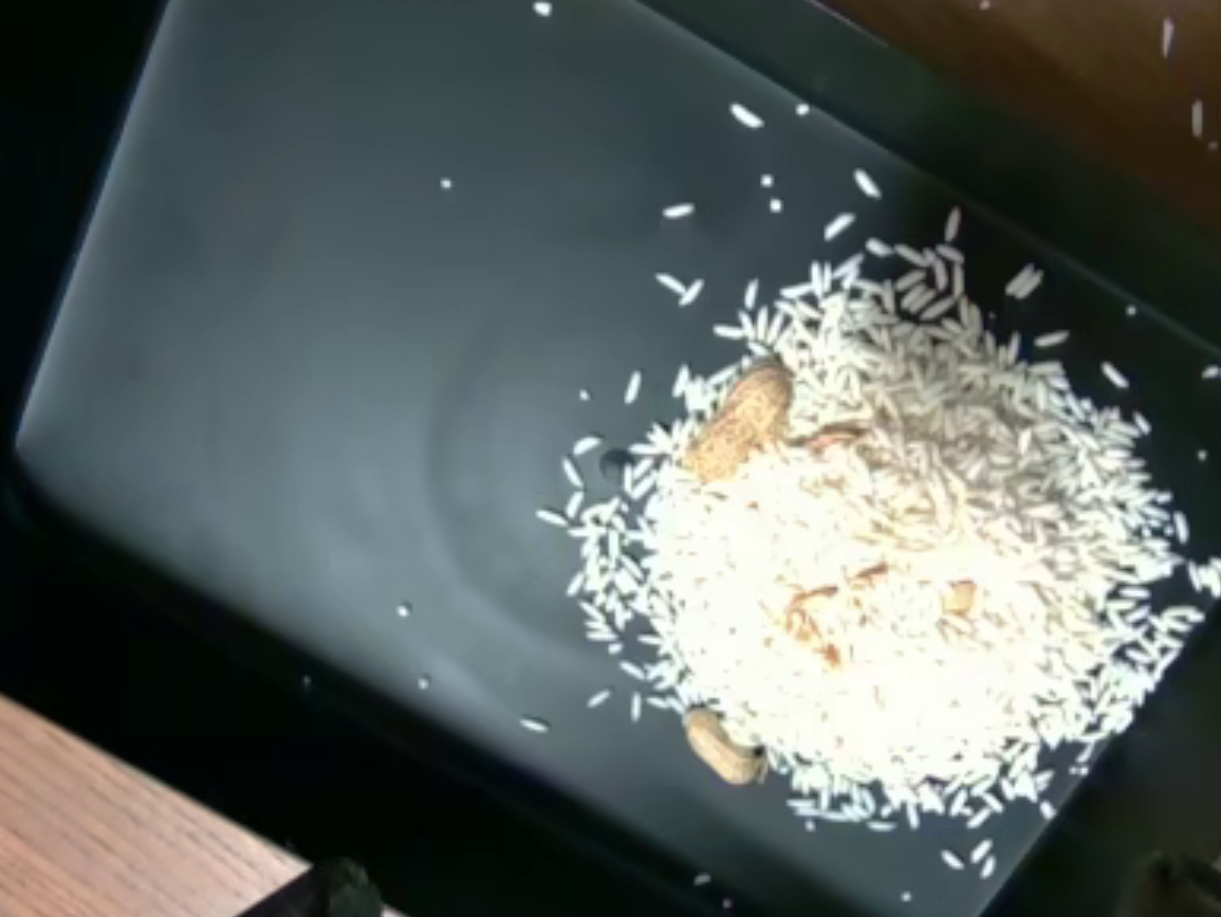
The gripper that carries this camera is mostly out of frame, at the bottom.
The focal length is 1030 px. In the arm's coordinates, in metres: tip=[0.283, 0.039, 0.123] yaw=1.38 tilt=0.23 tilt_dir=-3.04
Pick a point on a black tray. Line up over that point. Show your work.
Black tray: at (223, 709)
Where the gripper would land: (780, 572)
Offset right in the picture ≈ -0.122 m
Offset up in the picture ≈ -0.034 m
Picture right, in the arm's axes = (cos(yaw), sin(yaw)) = (cos(1.38), sin(1.38)) = (0.190, 0.982)
Picture up, in the arm's axes = (-sin(yaw), cos(yaw)) = (-0.982, 0.190)
Move = offset right × picture right + offset up × picture up = -0.122 × (0.190, 0.982) + (-0.034) × (-0.982, 0.190) = (0.010, -0.126) m
New position = tip + move = (0.283, 0.039) + (0.010, -0.126) = (0.293, -0.087) m
Distance to move = √(0.010² + (-0.126)²) = 0.126 m
Lined up before moving (within 0.02 m)? 0.126 ≥ 0.02, so no
